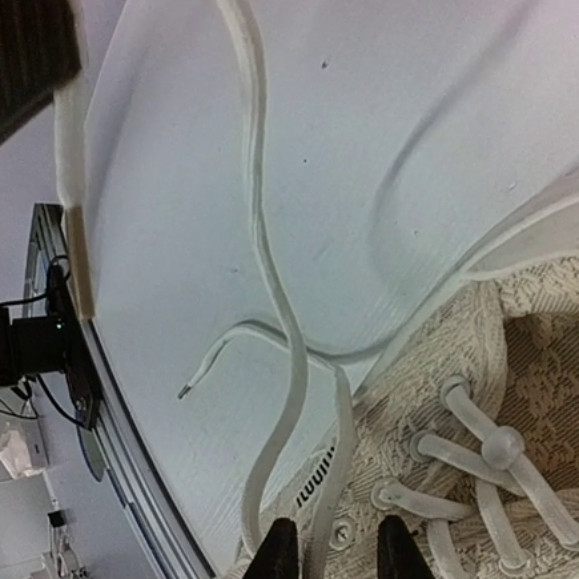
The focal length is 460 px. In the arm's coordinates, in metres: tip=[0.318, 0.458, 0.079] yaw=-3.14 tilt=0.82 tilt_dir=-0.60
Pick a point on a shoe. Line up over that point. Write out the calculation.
Shoe: pixel (569, 401)
Going straight down, the gripper lands at: (389, 507)
Gap right in the image ≈ 0.035 m
Gap up in the image ≈ 0.026 m
Image right, in the arm's axes = (cos(yaw), sin(yaw)) = (cos(-3.14), sin(-3.14)) = (-1.000, -0.002)
Image up, in the arm's axes = (-sin(yaw), cos(yaw)) = (0.002, -1.000)
Move = gap right · image right + gap up · image up = 0.035 · (-1.000, -0.002) + 0.026 · (0.002, -1.000) = (-0.035, -0.026) m
Goal = tip + move = (0.318, 0.458) + (-0.035, -0.026) = (0.283, 0.432) m
Length of the move = √((-0.035)² + (-0.026)²) = 0.044 m
Lined up before the move (within 0.02 m)? 0.044 ≥ 0.02, so no
